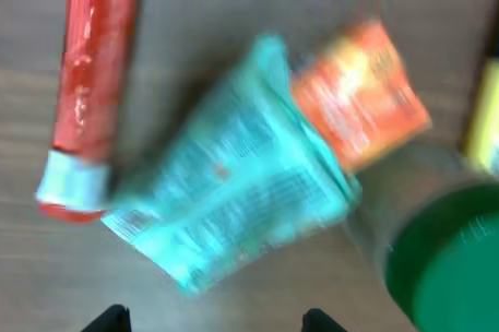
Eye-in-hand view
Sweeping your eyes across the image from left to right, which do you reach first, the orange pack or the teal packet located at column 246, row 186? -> The teal packet.
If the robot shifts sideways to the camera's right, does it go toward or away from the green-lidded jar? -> Toward.
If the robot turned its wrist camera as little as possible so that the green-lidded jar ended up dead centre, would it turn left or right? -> Right.
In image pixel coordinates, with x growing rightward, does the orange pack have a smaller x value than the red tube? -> No.
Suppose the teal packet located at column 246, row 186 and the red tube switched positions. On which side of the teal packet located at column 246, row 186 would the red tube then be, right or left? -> Right.
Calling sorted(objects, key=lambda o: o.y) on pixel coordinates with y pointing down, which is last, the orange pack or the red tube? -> The red tube.
